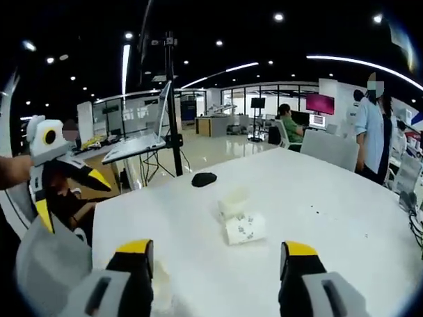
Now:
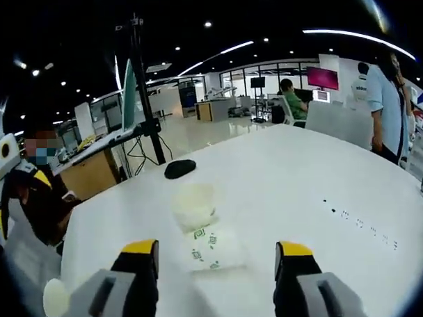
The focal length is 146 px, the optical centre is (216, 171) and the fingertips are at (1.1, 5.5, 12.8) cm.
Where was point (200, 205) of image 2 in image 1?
[241, 201]
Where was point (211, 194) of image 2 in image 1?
[246, 195]
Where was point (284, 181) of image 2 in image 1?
[285, 193]
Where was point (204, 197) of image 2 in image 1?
[242, 196]
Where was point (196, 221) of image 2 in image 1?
[236, 211]
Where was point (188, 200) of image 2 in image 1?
[232, 198]
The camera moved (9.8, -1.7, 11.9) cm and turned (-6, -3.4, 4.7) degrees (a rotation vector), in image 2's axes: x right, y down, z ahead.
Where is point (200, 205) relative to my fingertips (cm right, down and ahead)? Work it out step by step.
In image 1: (241, 201)
Lens distortion: small
Corrected for the turn = (241, 201) rotated by (6, 3.4, -4.7) degrees = (251, 183)
Shift in x = 251 - 200 = 51 px
Pixels from centre = 251 - 216 = 35 px
Depth = (focal length * move right - pixels from centre * move ahead) / shift = (146 * 9.8 - 35 * 11.9) / 51 = (1430.8 - 416.5) / 51 = 1014.3 / 51 = 19.9 cm
Right of the camera = (x - centre x) * depth / focal length = (200 - 216) * 19.9 / 146 = -2.2 cm
Down from the camera = (y - centre y) * depth / focal length = (205 - 171) * 19.9 / 146 = 4.6 cm
Offset = (right, down, depth) - fingertips = (-2.2, 4.6, 19.9) - (1.1, 5.5, 12.8) = (-3.3, -0.9, 7.1) cm
Would the fingertips close on that exact spot? no
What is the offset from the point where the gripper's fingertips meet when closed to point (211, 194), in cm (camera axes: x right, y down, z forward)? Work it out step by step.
In image 1: (246, 195)
Lens distortion: small
Corrected for the turn = (246, 195) rotated by (6, 3.4, -4.7) degrees = (256, 177)
Shift in x = 256 - 211 = 45 px
Pixels from centre = 256 - 216 = 40 px
Depth = (focal length * move right - pixels from centre * move ahead) / shift = (146 * 9.8 - 40 * 11.9) / 45 = (1430.8 - 476) / 45 = 954.8 / 45 = 21.2 cm
Right of the camera = (x - centre x) * depth / focal length = (211 - 216) * 21.2 / 146 = -0.7 cm
Down from the camera = (y - centre y) * depth / focal length = (194 - 171) * 21.2 / 146 = 3.3 cm
Offset = (right, down, depth) - fingertips = (-0.7, 3.3, 21.2) - (1.1, 5.5, 12.8) = (-1.8, -2.2, 8.4) cm
Would the fingertips close on that exact spot? no
